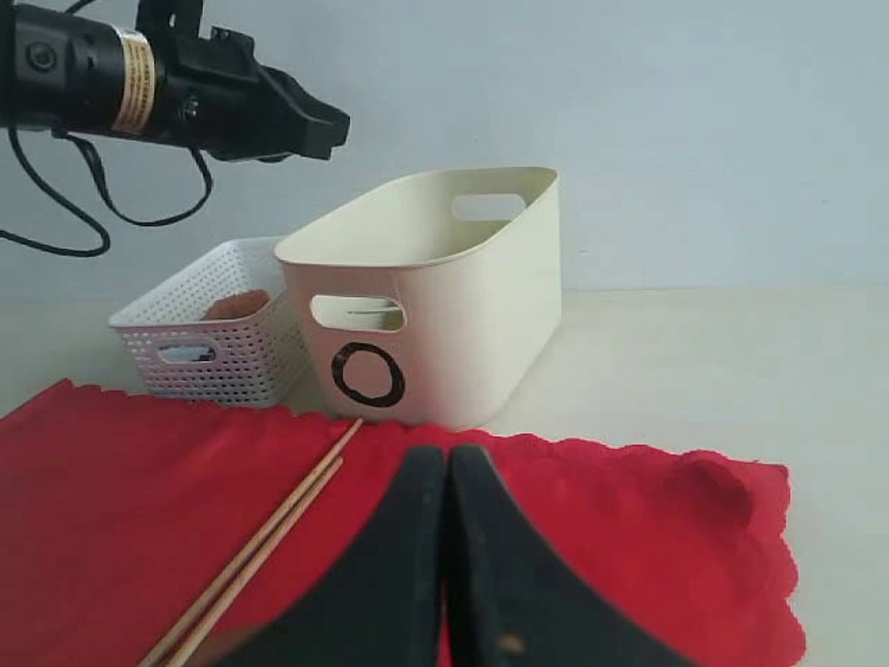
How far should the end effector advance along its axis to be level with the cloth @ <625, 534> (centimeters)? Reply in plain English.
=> The forward offset of the cloth @ <625, 534> from the gripper's fingertips along the gripper's pointing direction is 19.0 cm.
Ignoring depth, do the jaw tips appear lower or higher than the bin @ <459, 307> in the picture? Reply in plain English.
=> In the picture, the jaw tips appear lower than the bin @ <459, 307>.
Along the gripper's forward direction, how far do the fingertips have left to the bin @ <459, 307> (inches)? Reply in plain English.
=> Only counting the approach direction, the bin @ <459, 307> is forward of the fingertip plane by 12.0 in.
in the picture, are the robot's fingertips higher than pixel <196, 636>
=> Yes.
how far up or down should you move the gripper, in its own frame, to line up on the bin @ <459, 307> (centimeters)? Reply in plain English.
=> For the arm to point straight at the bin @ <459, 307>, its up/down shift in gripper coordinates is 8.0 cm down.
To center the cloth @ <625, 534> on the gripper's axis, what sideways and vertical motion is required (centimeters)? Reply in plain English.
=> The alignment correction needed for the cloth @ <625, 534> in the gripper frame is 9.7 cm right and 16.2 cm down.
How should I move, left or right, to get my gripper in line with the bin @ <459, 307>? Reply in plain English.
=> In the photo, the bin @ <459, 307> is found to the right of the gripper.
